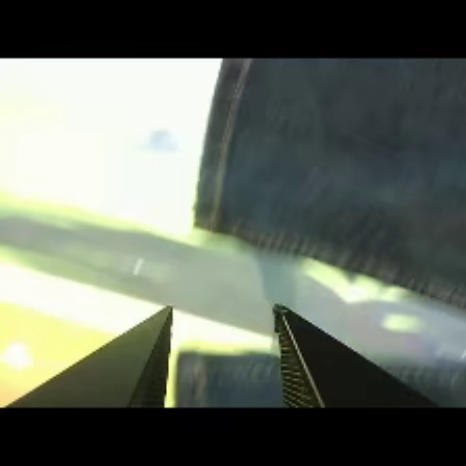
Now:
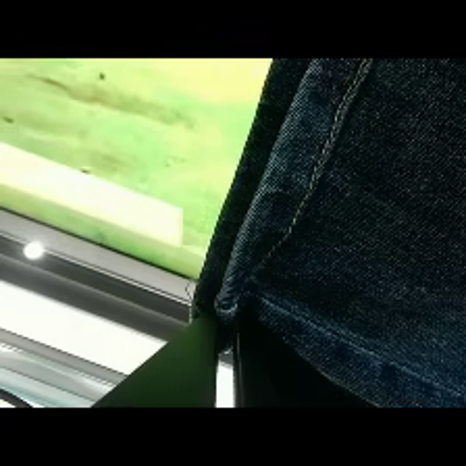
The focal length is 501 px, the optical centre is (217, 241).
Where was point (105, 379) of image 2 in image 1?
out of view
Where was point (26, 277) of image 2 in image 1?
out of view
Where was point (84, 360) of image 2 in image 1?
out of view
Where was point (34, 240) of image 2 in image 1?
out of view
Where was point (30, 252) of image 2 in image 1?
out of view
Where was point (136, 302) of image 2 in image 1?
out of view
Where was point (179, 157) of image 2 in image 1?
out of view
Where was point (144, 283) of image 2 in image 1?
out of view
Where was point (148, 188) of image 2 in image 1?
out of view
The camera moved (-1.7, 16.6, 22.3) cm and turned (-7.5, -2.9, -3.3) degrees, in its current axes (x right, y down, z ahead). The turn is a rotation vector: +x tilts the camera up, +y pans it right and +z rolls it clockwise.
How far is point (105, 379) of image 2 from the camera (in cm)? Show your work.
In image 1: out of view, so can't triangulate
Depth by eye ≈ 23.9 cm
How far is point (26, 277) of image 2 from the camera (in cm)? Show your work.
In image 1: out of view, so can't triangulate
Depth by eye ≈ 23.1 cm
